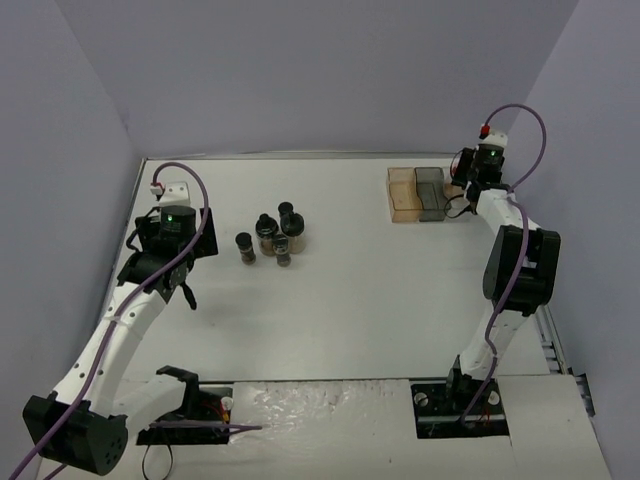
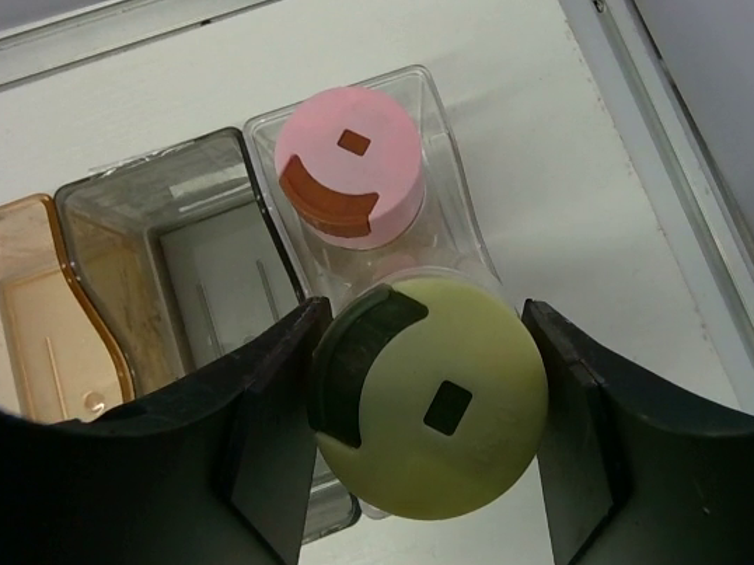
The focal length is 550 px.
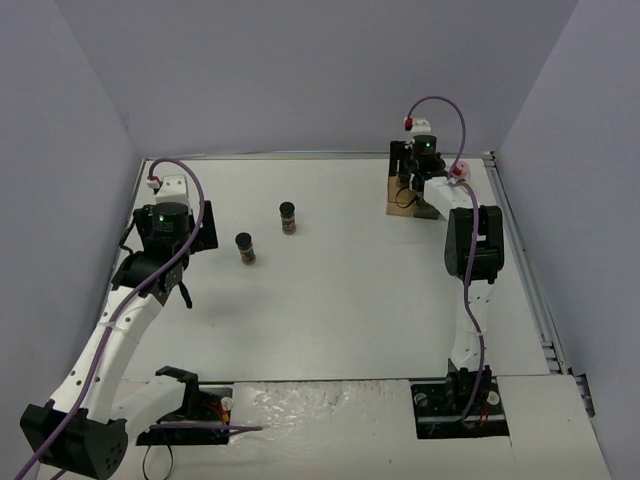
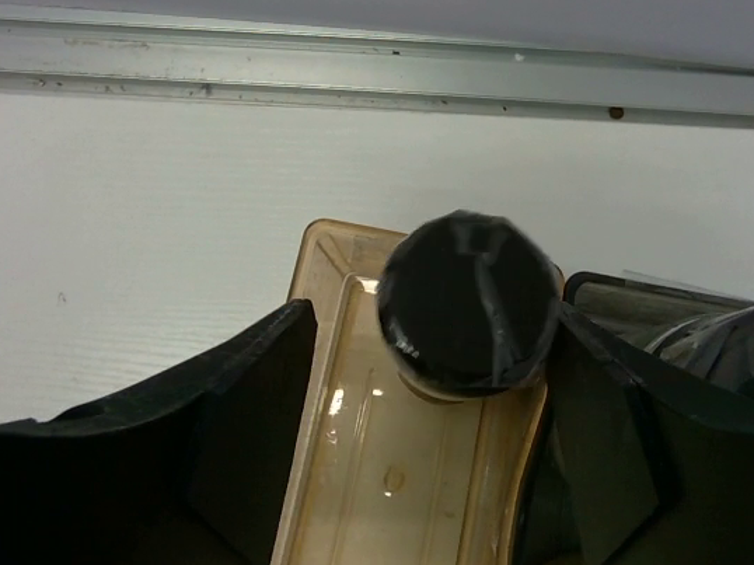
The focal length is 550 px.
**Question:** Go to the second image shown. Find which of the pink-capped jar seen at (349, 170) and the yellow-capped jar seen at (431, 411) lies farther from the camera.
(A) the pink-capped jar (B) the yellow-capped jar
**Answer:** (A)

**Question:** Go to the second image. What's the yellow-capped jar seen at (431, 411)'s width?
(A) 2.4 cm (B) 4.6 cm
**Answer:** (B)

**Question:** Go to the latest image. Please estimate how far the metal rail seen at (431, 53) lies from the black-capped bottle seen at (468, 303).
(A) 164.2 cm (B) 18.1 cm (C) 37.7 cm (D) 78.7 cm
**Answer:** (B)

